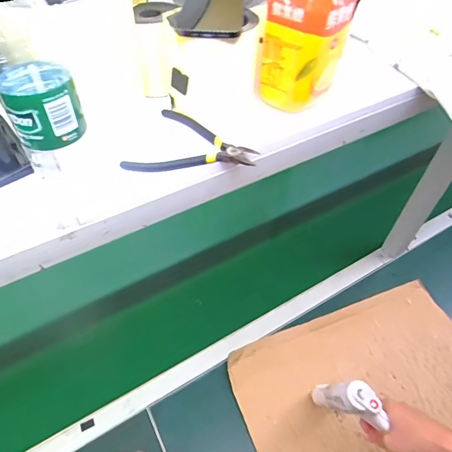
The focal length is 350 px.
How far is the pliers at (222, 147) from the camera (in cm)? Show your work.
Edge pixels: (120, 163), (255, 163)
Physical size across the view ≈ 16.1 cm
Apparent size = 255 - 120 = 135 px
Depth = focal length × physical size / apparent size = 350 × 16.1 / 135 = 41.7 cm
